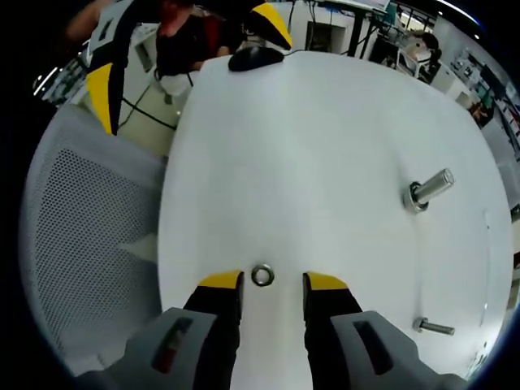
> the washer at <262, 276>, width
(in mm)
19 mm or so.
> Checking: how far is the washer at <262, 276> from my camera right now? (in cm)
13 cm from the camera.
